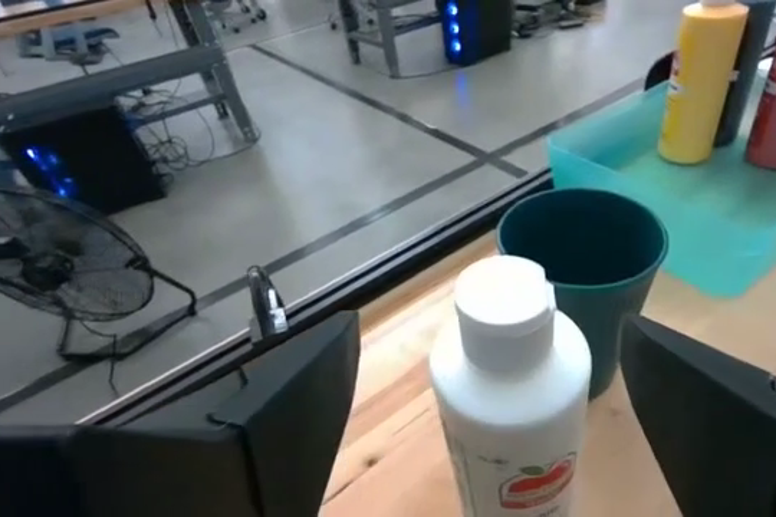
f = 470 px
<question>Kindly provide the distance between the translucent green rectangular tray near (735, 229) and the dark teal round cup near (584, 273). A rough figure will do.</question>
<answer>Roughly 0.10 m.</answer>
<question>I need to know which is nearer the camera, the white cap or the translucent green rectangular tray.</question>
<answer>The white cap.</answer>
